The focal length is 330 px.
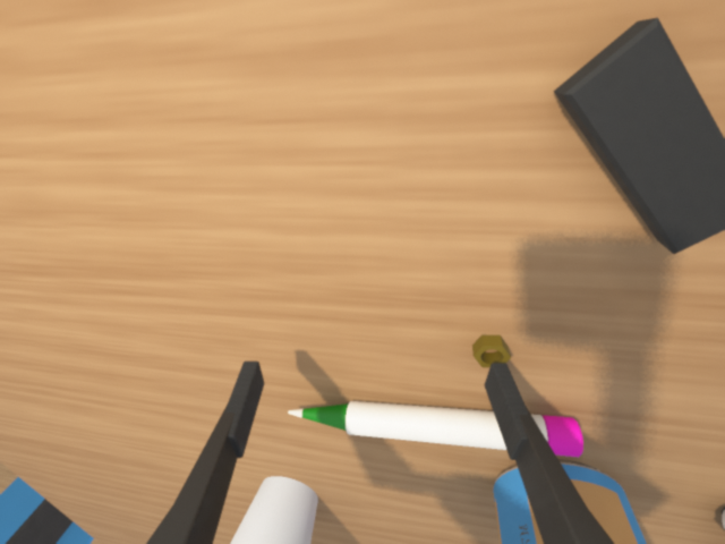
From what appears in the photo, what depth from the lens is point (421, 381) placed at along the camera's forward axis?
0.535ft

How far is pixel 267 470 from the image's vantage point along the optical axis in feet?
0.818

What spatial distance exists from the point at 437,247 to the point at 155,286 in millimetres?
137

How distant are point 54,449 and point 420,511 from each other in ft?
1.113

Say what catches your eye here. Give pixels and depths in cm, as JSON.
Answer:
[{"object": "marker", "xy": [438, 425], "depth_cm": 15.9}, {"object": "nut", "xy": [489, 343], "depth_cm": 13.5}, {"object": "block", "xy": [653, 134], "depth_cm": 8.2}]

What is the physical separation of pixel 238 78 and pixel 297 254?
2.51 inches

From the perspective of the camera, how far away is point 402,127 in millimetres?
102

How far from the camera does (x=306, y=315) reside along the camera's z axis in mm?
154

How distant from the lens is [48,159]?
0.440 ft

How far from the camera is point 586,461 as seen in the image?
0.173 metres

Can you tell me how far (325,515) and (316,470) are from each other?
71mm

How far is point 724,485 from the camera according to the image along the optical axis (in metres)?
0.162

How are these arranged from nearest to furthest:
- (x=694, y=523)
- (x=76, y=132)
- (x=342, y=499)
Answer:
(x=76, y=132) → (x=694, y=523) → (x=342, y=499)

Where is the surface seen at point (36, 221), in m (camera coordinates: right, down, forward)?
(-0.152, -0.024, 0.154)

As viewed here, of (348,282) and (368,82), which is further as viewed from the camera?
(348,282)

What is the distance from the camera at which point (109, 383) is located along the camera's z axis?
0.224 meters

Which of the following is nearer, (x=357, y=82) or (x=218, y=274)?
(x=357, y=82)

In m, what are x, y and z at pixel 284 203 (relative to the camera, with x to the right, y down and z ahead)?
(-0.029, -0.026, 0.124)
